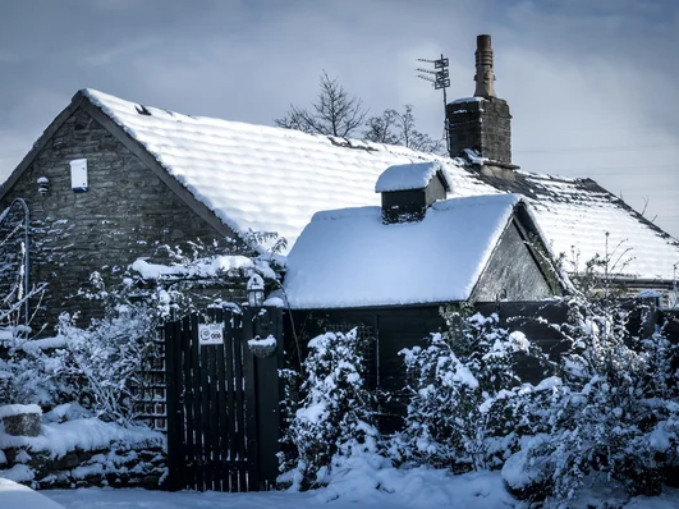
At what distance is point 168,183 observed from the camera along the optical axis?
600 inches

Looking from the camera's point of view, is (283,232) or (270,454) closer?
(270,454)

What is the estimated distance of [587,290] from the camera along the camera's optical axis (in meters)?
8.96

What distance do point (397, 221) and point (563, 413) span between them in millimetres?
5238

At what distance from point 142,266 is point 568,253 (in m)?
12.0

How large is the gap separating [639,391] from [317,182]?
1046 cm

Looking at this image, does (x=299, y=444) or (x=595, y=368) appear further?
(x=299, y=444)

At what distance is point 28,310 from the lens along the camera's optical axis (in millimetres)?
17003

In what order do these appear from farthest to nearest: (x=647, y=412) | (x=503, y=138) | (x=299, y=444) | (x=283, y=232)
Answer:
(x=503, y=138)
(x=283, y=232)
(x=299, y=444)
(x=647, y=412)

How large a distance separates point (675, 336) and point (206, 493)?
5444 millimetres

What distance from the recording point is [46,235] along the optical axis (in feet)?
55.3

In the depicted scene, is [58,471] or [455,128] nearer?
[58,471]

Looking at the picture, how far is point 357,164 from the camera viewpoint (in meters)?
19.8

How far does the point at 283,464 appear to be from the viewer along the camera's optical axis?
10.5 meters

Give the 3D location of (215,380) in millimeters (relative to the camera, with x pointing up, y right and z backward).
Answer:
(-1539, -1516, -11164)

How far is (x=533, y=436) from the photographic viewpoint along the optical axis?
870 centimetres

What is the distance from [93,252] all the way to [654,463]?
10991 mm

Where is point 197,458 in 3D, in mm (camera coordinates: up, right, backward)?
(-2517, -1752, -11271)

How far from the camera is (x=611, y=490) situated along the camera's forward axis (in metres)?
8.46

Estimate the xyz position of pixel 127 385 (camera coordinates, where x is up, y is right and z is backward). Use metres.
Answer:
(-1.78, -2.89, -12.42)

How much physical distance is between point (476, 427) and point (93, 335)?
217 inches

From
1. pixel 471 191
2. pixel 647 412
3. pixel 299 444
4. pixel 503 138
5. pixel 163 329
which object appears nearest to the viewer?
pixel 647 412

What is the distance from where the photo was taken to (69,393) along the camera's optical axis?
40.5 feet
